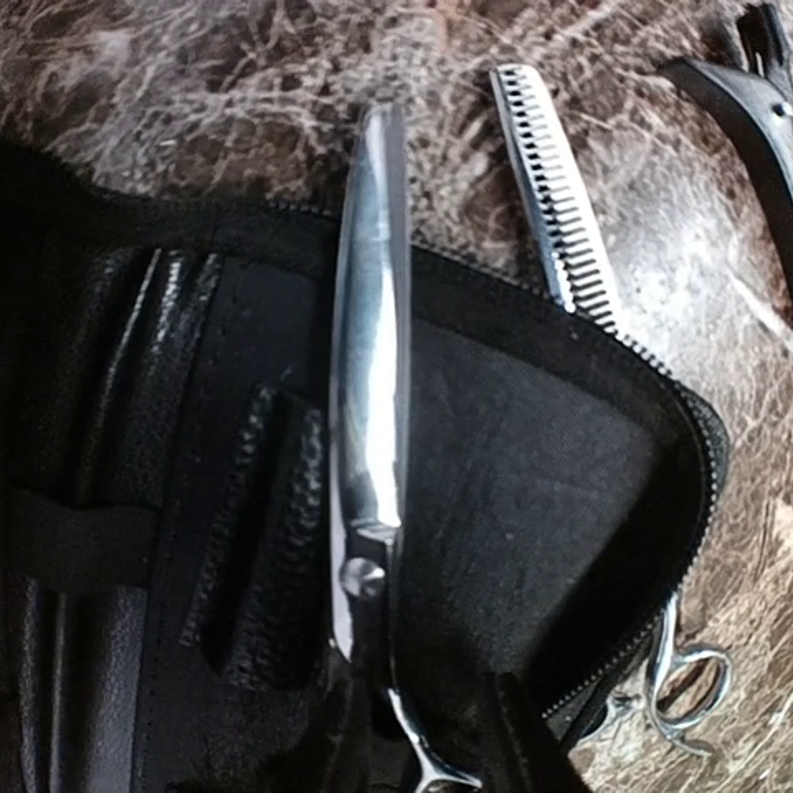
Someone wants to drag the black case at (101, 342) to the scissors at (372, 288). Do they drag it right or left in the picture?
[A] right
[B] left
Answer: A
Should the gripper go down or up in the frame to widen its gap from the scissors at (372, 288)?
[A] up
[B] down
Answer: B
